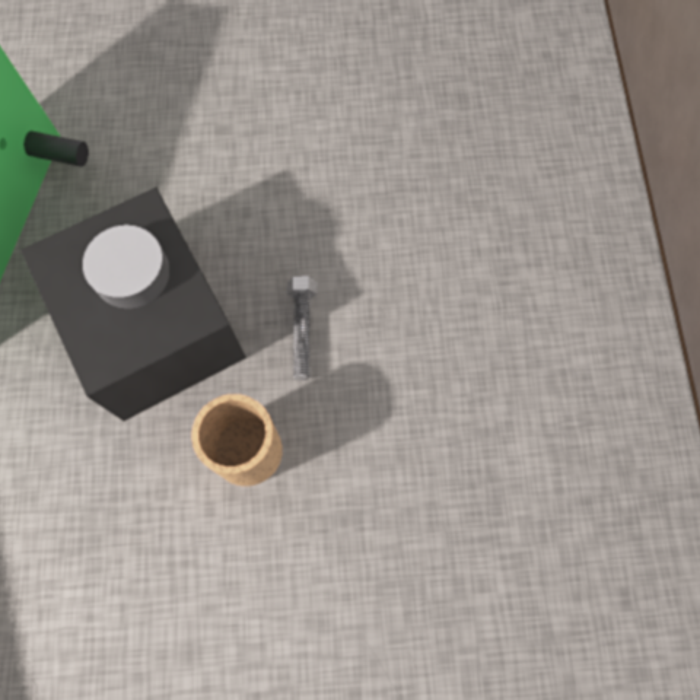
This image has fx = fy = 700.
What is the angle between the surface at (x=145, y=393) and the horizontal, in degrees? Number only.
90
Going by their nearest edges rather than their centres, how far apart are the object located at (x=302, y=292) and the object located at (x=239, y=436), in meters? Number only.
0.023
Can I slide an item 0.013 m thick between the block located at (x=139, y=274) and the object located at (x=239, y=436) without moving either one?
yep
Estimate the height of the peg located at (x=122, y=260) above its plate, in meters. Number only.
0.012
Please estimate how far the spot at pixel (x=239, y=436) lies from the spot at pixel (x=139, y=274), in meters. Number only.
0.084
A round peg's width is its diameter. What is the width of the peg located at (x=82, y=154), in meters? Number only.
0.012
